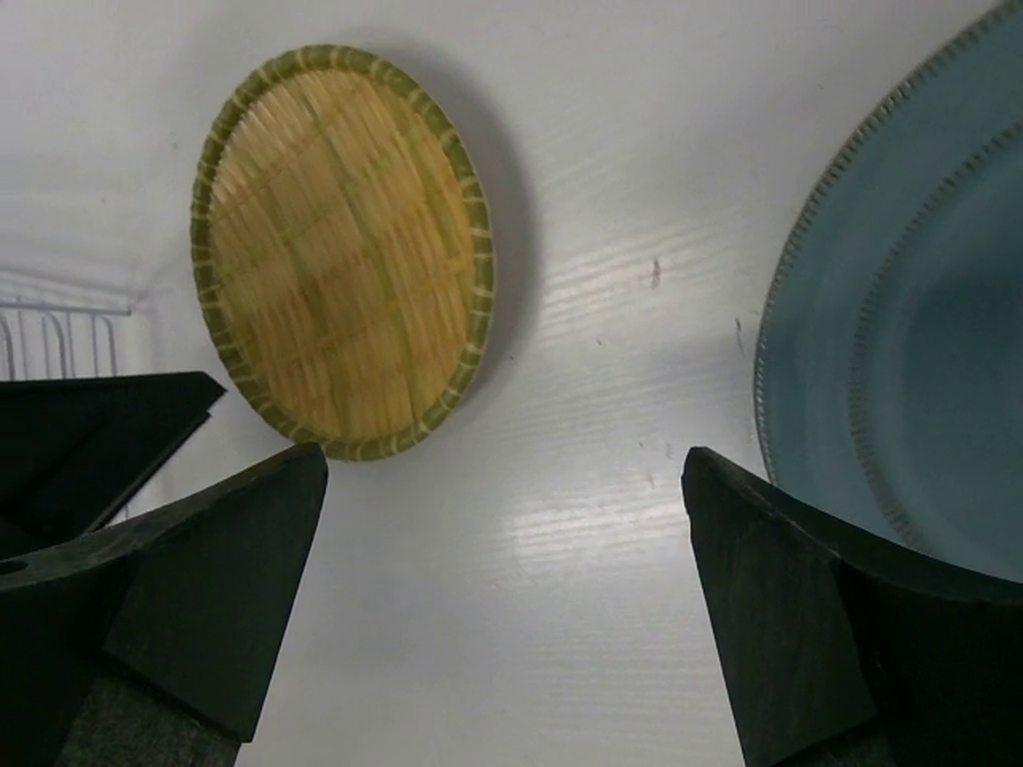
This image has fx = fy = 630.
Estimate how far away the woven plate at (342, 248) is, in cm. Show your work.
True span ~ 17.3 cm
Edge pixels: (342, 48), (342, 457)
Span in the image = 457 - 48 = 409 px
Distance = focal length * true span / span in the image = 630 * 17.3 / 409 = 26.6 cm
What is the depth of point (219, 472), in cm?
37.6
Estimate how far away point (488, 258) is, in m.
0.232
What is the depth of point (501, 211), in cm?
25.0
